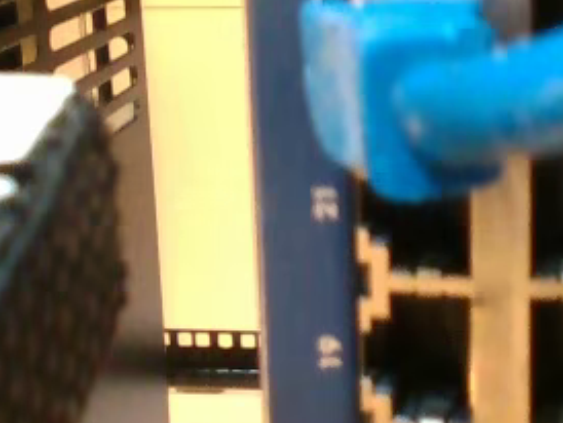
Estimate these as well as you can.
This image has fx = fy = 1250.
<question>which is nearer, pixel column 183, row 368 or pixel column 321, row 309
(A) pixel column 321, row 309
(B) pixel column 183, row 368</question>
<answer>(A) pixel column 321, row 309</answer>
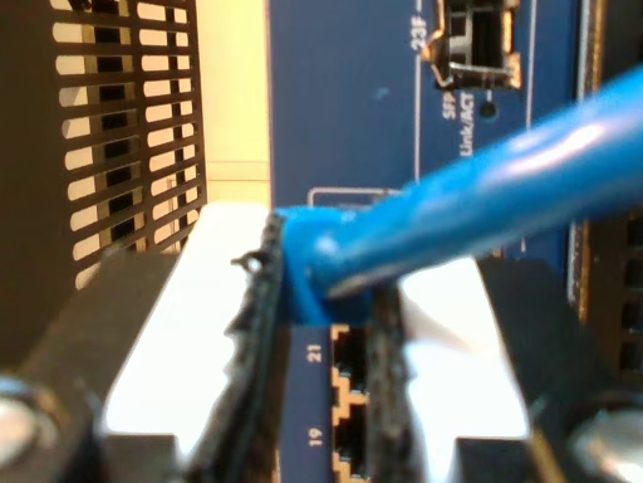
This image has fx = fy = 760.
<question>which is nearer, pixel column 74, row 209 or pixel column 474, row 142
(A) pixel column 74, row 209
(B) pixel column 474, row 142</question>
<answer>(B) pixel column 474, row 142</answer>
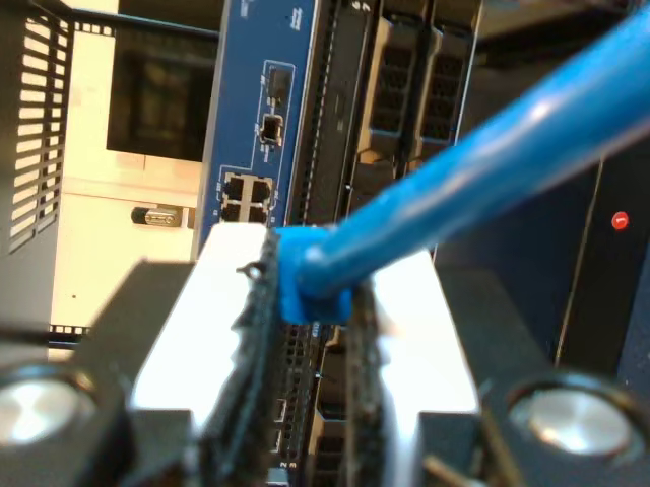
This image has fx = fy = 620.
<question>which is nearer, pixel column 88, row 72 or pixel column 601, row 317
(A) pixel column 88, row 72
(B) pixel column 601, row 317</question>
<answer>(B) pixel column 601, row 317</answer>
